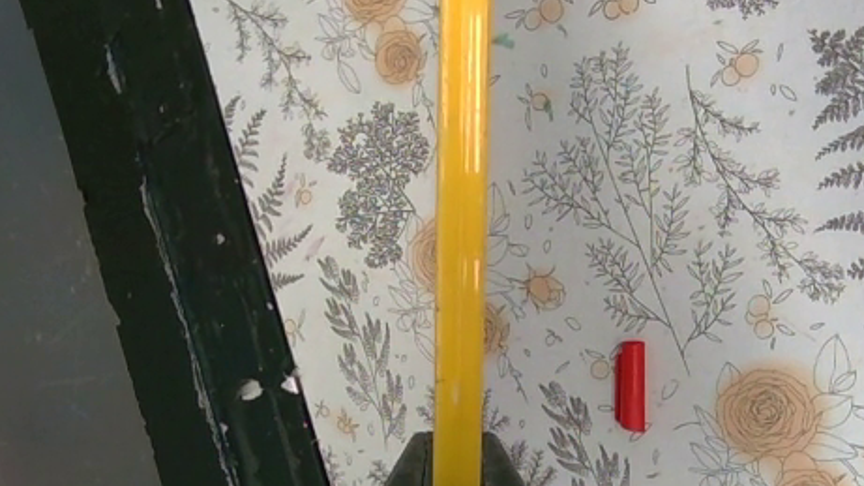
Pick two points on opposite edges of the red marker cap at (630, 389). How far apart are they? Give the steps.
Physical size ≈ 4.1 cm
Edge pixels: (630, 342), (630, 430)
Apparent size = 430 - 342 = 88 px
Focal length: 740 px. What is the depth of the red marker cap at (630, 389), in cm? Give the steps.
Distance from the camera = focal length · physical size / apparent size = 740 · 4.1 / 88 = 34.5 cm
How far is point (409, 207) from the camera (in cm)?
38.4
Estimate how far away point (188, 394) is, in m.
0.45
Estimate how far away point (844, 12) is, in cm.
30.2
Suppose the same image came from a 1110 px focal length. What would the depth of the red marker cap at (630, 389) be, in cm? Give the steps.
Distance from the camera = focal length · physical size / apparent size = 1110 · 4.1 / 88 = 51.7 cm
